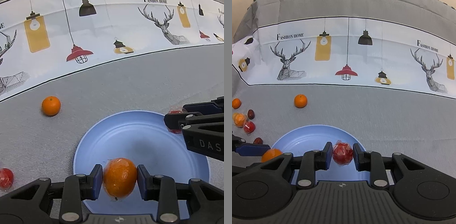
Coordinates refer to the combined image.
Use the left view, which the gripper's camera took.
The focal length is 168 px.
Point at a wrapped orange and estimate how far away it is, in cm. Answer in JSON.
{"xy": [120, 177], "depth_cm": 14.0}
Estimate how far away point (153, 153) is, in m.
0.263
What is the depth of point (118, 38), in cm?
49.1
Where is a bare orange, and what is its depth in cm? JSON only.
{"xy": [51, 105], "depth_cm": 29.7}
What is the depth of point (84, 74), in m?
0.394
